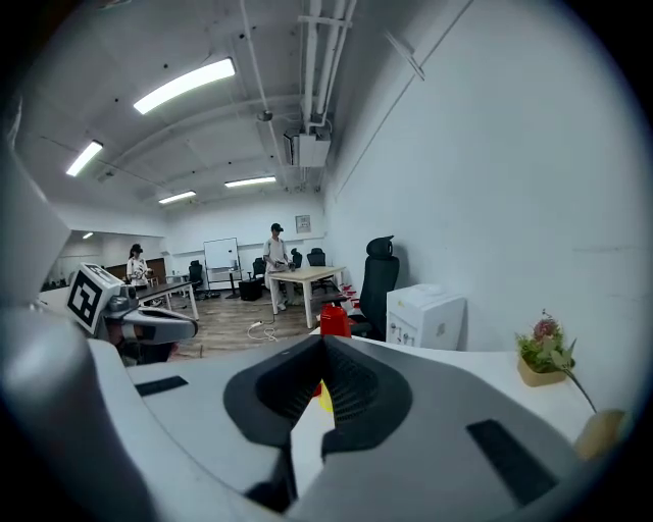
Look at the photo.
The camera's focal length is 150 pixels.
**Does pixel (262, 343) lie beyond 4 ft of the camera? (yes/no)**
yes

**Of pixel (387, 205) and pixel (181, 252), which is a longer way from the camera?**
pixel (181, 252)

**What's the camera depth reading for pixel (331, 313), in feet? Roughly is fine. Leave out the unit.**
1

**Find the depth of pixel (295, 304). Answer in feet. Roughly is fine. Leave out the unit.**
10

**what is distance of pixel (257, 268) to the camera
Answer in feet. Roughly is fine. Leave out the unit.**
15

